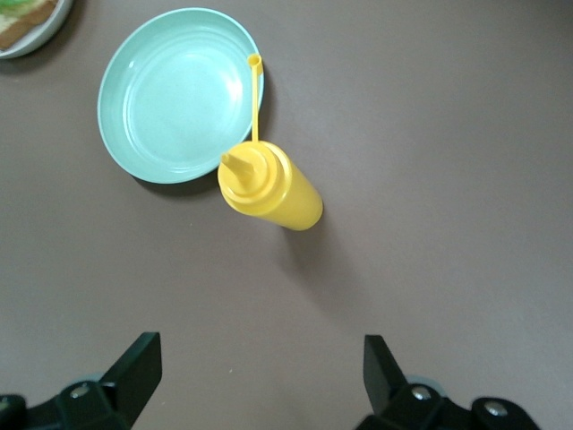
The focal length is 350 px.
Prompt: Determine the distance from point <528, 398> to point <470, 411>. In cm, please. No need to be exact. Return JSON.
Response: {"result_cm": 25}

Prompt: Determine the distance from point <517, 385> to point <38, 76>. In cm, please. No need to be exact. Return JSON.
Response: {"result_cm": 64}

Prompt: Determine the distance from point <65, 200> to point <537, 92>. In cm, please. No need to be exact. Return JSON.
Response: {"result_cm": 52}

Prompt: Estimate depth: point <528, 398>. In cm, please. No need to be exact. Return JSON.
Response: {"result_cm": 28}

Prompt: Please compare point <38, 76> and point <470, 411> and say which is nearer to the camera. Return JSON.
Response: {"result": "point <470, 411>"}

Prompt: point <517, 385> vs point <65, 200>, which is further away
Return JSON.
Response: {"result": "point <65, 200>"}

Prompt: Point <243, 292> is how far from the camera? In cm, please. No need to be exact. Return JSON.
Response: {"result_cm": 35}

Prompt: Camera distance of point <537, 92>? In cm, please. No need to be exact. Return JSON.
Response: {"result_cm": 31}

